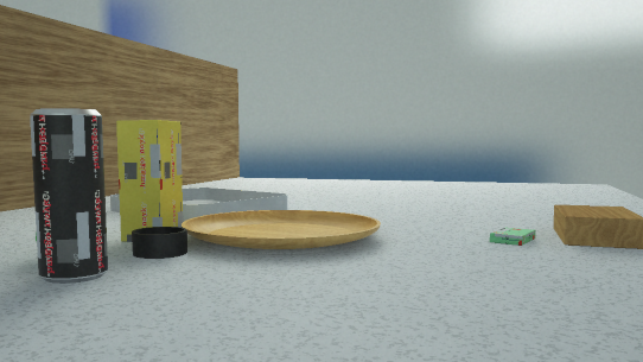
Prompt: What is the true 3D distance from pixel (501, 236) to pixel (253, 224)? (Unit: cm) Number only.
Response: 29.1

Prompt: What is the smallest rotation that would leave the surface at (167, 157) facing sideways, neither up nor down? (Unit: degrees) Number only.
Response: 0

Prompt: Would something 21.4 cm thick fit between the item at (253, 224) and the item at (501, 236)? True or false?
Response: false

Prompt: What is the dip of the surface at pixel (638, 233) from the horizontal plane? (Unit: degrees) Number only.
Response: 90

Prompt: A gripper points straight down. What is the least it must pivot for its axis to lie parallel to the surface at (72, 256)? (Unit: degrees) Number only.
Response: 0

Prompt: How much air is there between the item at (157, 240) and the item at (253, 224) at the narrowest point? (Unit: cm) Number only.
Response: 0.8

